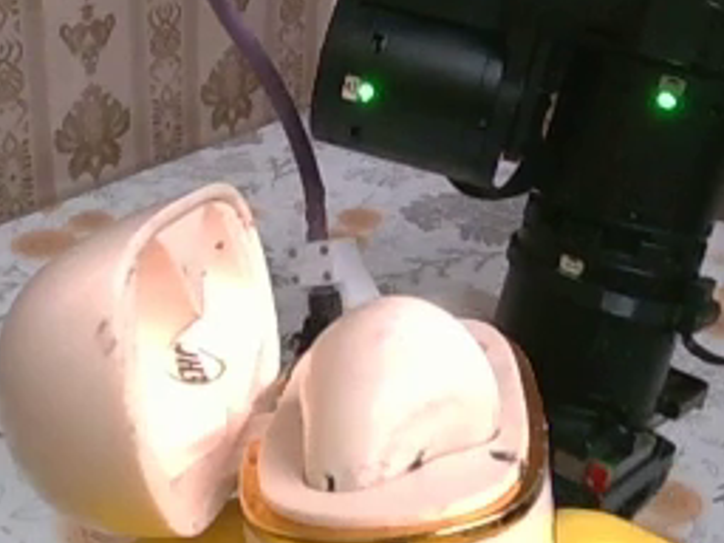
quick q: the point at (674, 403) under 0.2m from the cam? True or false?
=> false
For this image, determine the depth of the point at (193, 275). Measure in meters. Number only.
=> 0.100
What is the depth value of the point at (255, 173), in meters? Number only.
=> 0.799
